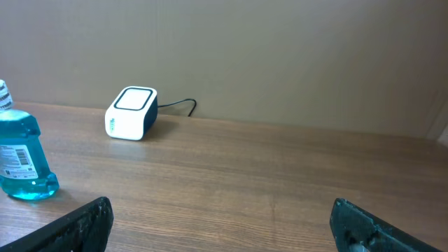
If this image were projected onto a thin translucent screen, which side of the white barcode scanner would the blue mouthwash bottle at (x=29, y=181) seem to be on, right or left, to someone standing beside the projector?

left

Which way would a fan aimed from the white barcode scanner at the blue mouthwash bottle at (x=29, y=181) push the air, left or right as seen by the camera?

left

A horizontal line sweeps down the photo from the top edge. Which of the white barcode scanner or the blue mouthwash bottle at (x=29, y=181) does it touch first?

the white barcode scanner

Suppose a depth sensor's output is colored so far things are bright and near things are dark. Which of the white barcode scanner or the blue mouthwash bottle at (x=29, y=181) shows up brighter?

the white barcode scanner

